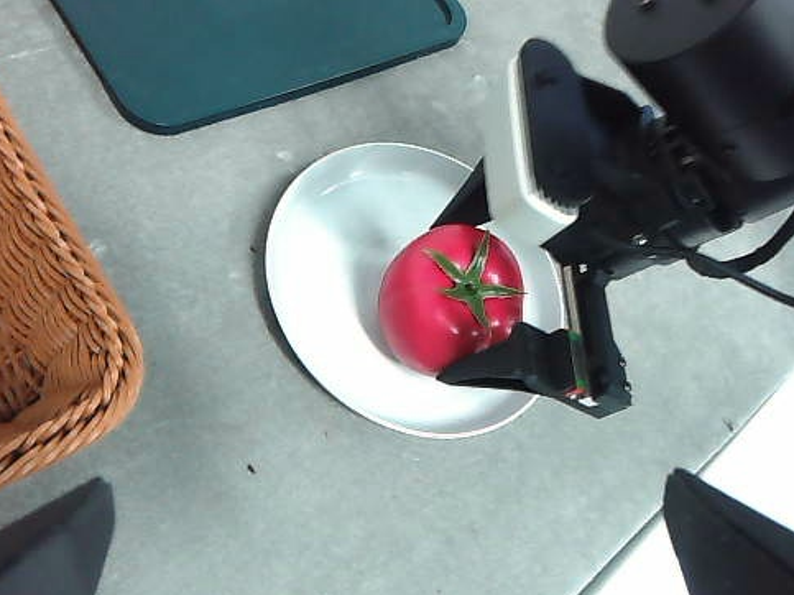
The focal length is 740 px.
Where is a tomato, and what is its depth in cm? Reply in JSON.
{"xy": [451, 290], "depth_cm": 37.1}
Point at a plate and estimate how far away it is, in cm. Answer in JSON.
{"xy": [367, 199], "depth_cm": 45.8}
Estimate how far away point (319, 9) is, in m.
0.507
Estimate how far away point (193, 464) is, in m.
0.360
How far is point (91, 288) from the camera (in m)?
0.309
